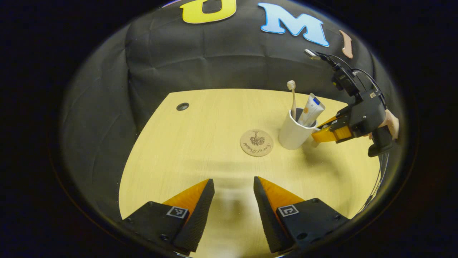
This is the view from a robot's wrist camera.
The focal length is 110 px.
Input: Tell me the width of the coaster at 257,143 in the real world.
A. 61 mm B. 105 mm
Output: B.
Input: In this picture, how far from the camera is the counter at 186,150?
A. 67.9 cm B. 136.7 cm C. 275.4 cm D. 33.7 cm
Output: D.
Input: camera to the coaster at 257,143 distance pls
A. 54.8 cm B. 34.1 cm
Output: B.
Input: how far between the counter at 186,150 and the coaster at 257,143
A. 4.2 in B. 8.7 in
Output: B.
